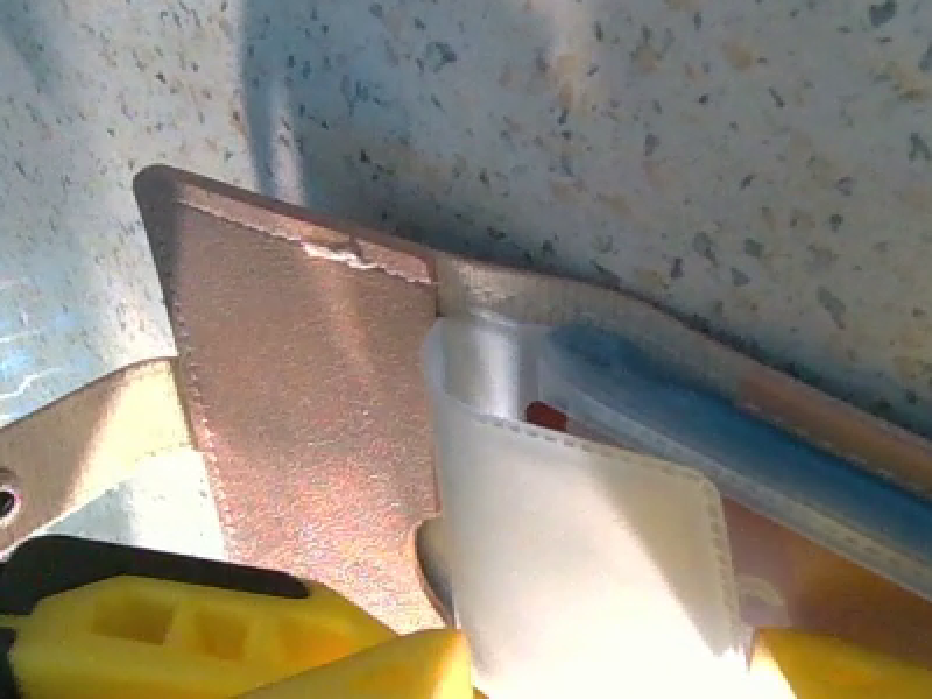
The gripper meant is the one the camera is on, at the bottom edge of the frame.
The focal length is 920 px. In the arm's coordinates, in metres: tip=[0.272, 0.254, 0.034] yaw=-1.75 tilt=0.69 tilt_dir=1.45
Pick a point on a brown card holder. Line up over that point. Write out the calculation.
Brown card holder: at (304, 313)
Going straight down, the gripper lands at: (664, 619)
Offset right in the image ≈ -0.067 m
Offset up in the image ≈ 0.015 m
Image right, in the arm's axes = (cos(yaw), sin(yaw)) = (cos(-1.75), sin(-1.75)) = (-0.178, -0.984)
Image up, in the arm's axes = (-sin(yaw), cos(yaw)) = (0.984, -0.178)
Move = offset right · image right + offset up · image up = -0.067 · (-0.178, -0.984) + 0.015 · (0.984, -0.178) = (0.027, 0.063) m
New position = tip + move = (0.272, 0.254) + (0.027, 0.063) = (0.299, 0.317) m
Length of the move = √(0.027² + 0.063²) = 0.069 m
Already lined up (within 0.02 m)? 0.069 ≥ 0.02, so no
